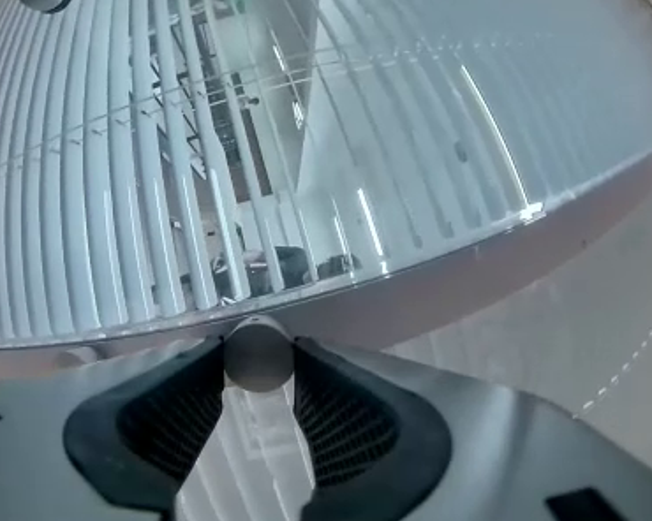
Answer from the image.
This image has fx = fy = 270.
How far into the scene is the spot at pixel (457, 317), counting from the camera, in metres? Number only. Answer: 0.131
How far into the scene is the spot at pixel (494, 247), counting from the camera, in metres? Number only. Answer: 0.137
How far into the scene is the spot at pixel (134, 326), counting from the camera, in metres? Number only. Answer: 0.110
